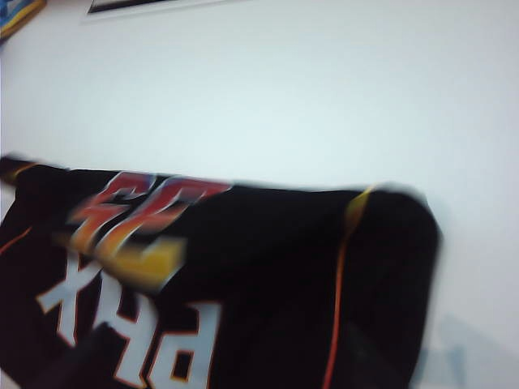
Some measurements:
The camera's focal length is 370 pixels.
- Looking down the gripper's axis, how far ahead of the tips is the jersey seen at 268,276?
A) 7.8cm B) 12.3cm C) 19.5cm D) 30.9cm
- B)
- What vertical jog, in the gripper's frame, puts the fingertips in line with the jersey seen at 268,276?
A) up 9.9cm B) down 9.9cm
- B)
